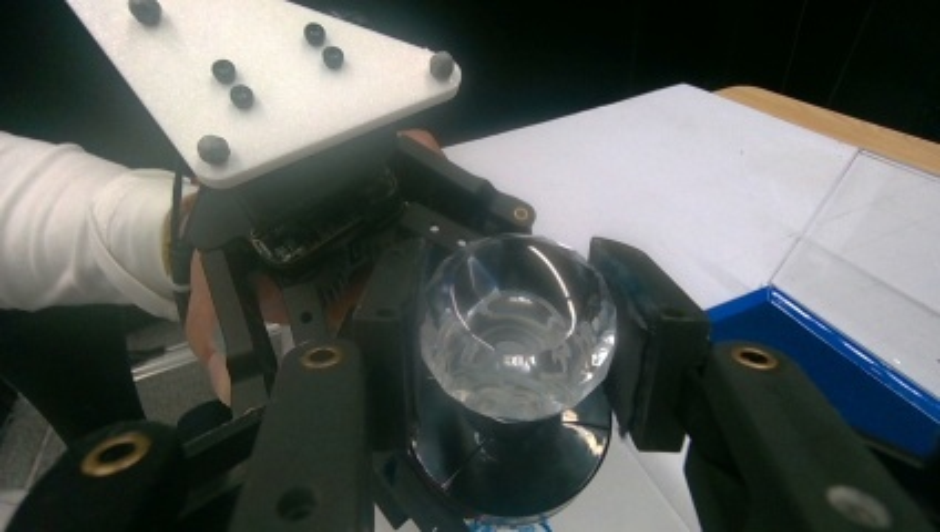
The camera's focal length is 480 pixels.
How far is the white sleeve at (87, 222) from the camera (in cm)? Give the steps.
Actual size ≈ 7.7 cm
Endpoints: (87, 154), (87, 302)
Size in the image = 302 - 154 = 148 px
Distance = focal length * actual size / size in the image = 480 * 7.7 / 148 = 25.0 cm
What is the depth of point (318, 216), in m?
0.145
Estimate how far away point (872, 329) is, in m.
0.263
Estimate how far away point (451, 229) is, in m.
0.156
